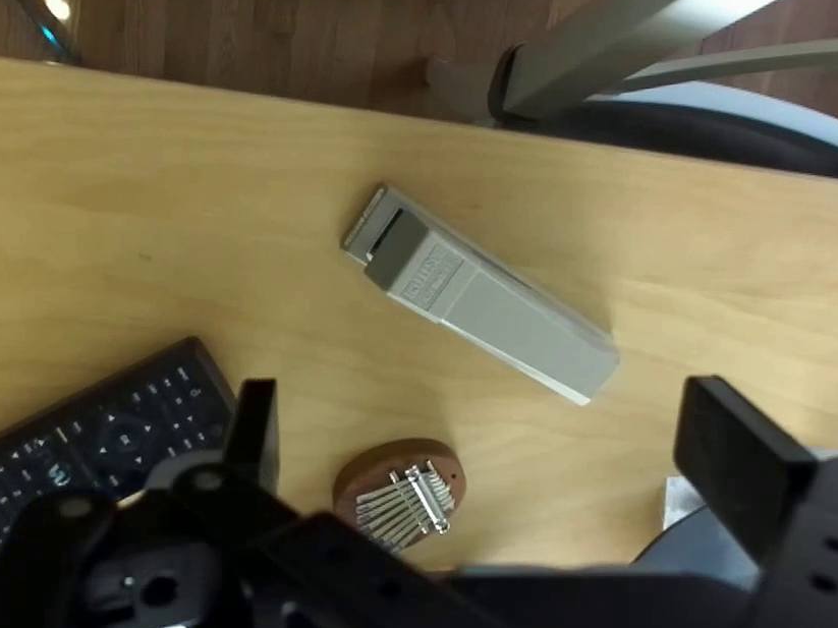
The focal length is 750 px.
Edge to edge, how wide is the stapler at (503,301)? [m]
0.035
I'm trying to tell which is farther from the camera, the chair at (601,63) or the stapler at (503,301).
chair
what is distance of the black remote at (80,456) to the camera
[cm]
35.1
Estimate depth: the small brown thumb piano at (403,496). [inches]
14.7
